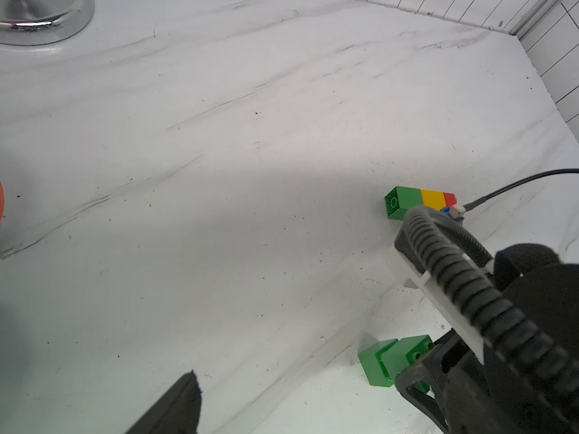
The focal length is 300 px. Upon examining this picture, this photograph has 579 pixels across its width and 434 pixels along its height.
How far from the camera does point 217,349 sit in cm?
29.2

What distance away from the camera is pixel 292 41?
1.567ft

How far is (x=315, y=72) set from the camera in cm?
46.5

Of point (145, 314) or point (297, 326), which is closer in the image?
point (145, 314)

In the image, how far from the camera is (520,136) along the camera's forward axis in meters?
0.562

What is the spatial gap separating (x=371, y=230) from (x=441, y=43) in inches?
18.25

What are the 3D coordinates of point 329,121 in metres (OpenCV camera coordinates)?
(0.060, -0.131, 0.436)

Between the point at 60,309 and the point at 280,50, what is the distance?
1.338 ft

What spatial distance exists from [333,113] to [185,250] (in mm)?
276

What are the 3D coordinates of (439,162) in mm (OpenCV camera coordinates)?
(243, -82, 470)

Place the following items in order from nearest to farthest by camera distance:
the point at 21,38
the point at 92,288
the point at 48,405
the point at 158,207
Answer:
1. the point at 48,405
2. the point at 92,288
3. the point at 158,207
4. the point at 21,38

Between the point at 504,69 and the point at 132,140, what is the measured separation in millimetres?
752

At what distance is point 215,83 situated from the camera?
1.327 ft

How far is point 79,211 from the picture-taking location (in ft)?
0.997

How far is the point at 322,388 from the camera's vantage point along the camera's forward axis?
0.994 ft

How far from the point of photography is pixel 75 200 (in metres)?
0.307

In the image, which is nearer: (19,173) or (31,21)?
(19,173)

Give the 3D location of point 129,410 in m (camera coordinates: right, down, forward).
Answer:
(-0.130, 0.148, 0.259)

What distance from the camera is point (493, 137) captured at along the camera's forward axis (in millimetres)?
535

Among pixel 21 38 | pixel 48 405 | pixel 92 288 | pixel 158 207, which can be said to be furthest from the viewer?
pixel 21 38

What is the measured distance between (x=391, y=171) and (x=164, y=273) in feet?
1.060

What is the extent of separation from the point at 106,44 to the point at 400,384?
0.467 metres

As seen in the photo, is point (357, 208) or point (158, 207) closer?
point (158, 207)
